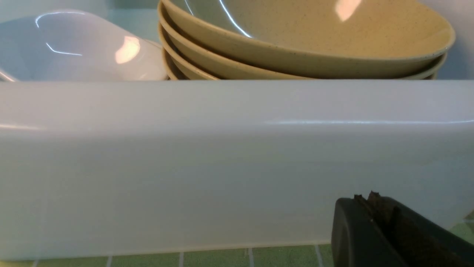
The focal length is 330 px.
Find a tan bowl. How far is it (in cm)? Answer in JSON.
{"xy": [376, 39], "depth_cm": 30.6}
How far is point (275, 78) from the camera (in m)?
0.194
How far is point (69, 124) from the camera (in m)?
0.126
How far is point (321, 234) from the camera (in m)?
0.230
